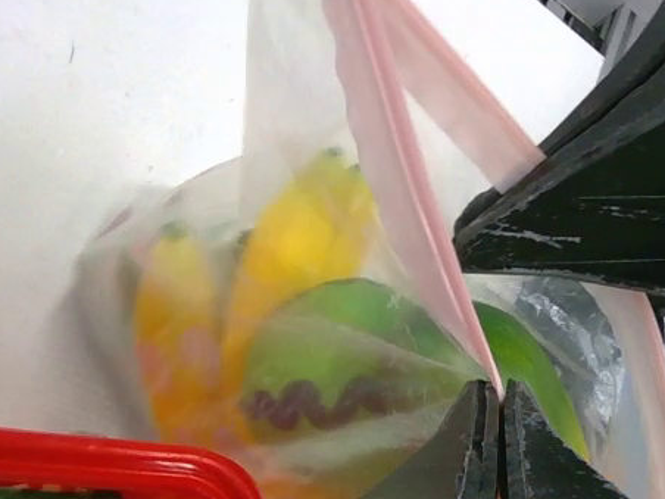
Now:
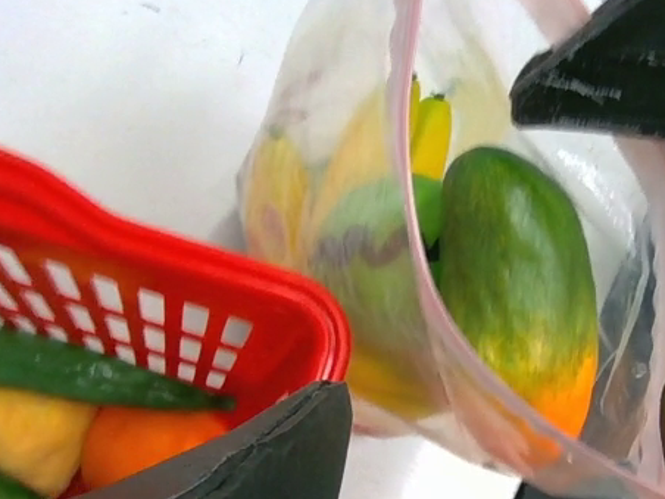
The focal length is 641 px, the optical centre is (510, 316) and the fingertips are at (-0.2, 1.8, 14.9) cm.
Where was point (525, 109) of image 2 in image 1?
[473, 259]
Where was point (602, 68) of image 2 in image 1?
[559, 216]
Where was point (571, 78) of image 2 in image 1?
[524, 229]
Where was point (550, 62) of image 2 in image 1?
[499, 210]
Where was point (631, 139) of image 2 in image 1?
[594, 283]
